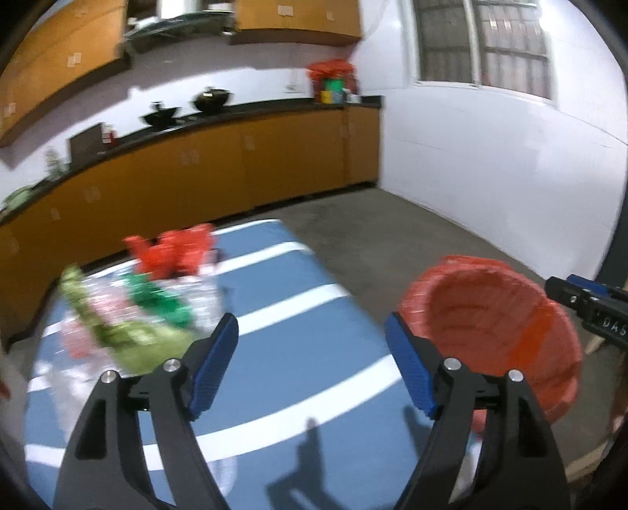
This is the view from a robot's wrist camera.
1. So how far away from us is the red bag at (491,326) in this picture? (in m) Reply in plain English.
Depth: 0.34 metres.
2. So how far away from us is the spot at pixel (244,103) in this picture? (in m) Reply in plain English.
Depth: 1.72 metres.
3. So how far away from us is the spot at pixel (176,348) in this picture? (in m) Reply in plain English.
Depth: 0.19 metres.
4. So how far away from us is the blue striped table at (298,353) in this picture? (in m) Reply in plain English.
Depth: 0.23 metres.
